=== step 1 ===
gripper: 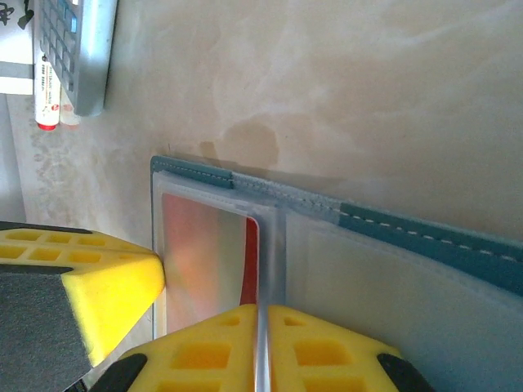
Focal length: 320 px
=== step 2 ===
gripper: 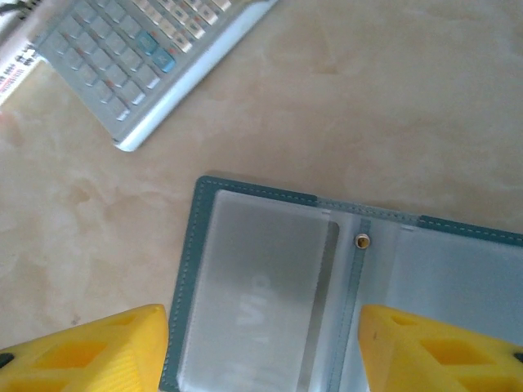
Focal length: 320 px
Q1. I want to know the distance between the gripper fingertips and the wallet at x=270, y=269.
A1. About 5.0 centimeters from the wallet at x=270, y=269.

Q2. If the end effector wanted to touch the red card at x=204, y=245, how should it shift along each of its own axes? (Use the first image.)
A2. I'd say 2.3 centimeters to the left, 0.1 centimeters up and 3.8 centimeters forward.

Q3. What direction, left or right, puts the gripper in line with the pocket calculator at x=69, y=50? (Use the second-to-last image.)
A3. Left, no doubt.

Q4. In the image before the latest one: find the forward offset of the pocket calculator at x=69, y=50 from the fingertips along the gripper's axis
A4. Approximately 10.9 centimeters.

